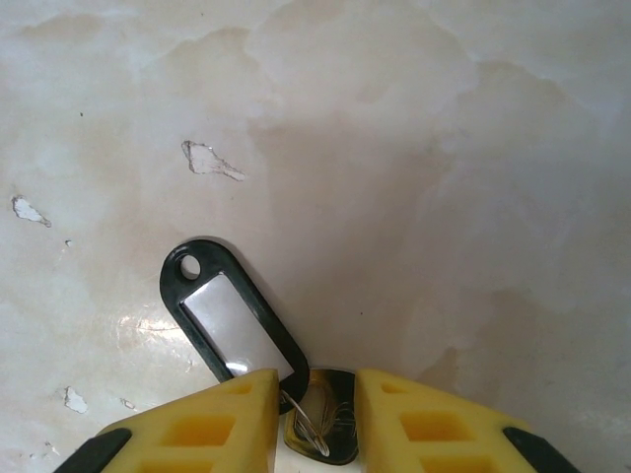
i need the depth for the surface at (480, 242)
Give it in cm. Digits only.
8.6
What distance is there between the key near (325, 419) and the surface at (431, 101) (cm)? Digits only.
8.0
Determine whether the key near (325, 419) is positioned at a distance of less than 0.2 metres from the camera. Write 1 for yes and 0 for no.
1
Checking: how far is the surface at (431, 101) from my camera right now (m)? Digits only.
0.084
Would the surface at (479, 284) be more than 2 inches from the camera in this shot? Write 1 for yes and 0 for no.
1
